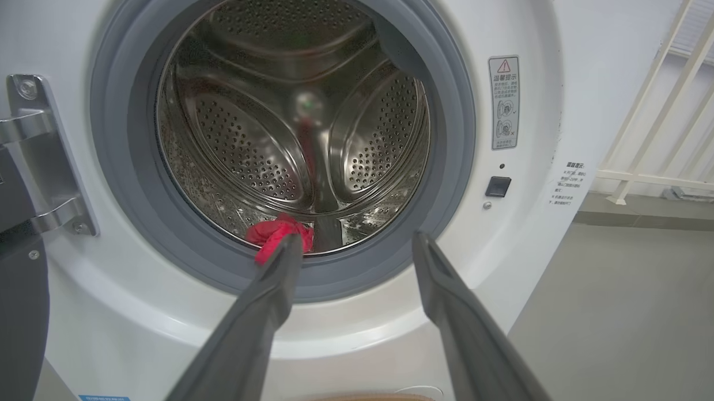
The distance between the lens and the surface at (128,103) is 0.201 m.
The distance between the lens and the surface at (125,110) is 0.203 m.
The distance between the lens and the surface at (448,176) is 0.265 m.
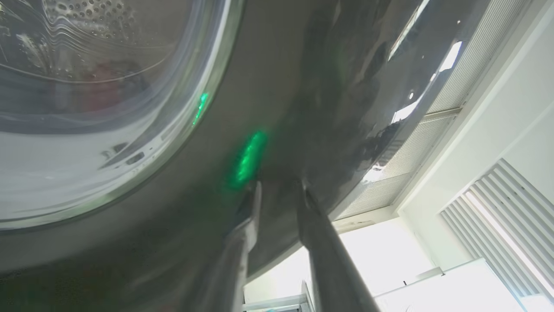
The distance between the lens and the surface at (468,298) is 1.130 m.
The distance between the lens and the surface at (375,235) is 2.609 m.
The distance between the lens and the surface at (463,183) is 2.025 m.
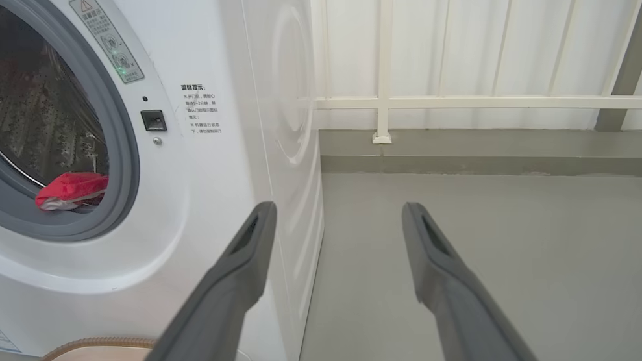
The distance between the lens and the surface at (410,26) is 0.980 m.
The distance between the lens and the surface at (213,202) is 0.328 m.
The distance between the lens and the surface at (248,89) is 0.292 m.
